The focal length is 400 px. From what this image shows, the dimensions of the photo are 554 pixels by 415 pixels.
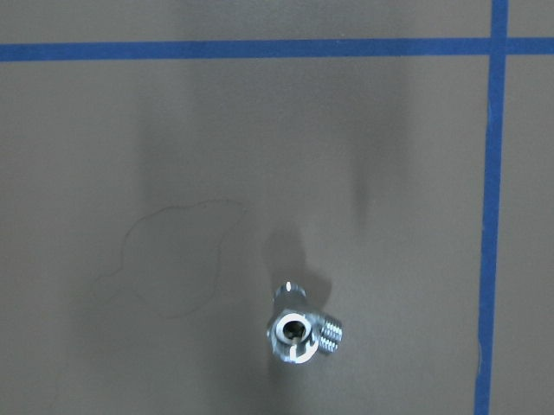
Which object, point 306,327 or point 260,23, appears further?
point 260,23

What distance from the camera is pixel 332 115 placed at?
245 mm

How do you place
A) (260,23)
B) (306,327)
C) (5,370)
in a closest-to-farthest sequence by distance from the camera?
(306,327) → (260,23) → (5,370)

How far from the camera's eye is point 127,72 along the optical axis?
9.48 inches

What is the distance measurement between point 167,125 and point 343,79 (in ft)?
0.364

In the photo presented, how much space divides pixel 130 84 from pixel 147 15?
0.138 ft

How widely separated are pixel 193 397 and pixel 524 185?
253 millimetres

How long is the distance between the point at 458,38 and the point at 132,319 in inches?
10.58

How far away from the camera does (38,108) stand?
243 mm

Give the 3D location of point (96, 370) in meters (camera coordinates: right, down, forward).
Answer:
(-0.119, 0.108, 0.261)

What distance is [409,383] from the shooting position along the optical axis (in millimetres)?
264

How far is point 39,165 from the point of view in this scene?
0.808 ft

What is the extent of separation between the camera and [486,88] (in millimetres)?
244

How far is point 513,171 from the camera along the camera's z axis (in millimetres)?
250

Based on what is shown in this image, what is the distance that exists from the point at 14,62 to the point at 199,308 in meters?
0.188

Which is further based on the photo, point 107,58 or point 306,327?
point 107,58

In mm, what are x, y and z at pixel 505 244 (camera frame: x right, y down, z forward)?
(146, 24, 255)

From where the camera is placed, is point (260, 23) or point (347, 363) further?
point (347, 363)

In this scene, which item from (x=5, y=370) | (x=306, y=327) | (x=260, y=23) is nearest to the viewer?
(x=306, y=327)

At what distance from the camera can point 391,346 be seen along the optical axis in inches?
10.29

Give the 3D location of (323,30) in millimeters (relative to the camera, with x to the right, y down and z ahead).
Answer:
(28, -106, 240)

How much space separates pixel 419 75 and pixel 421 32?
2.5cm

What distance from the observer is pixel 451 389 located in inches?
10.42
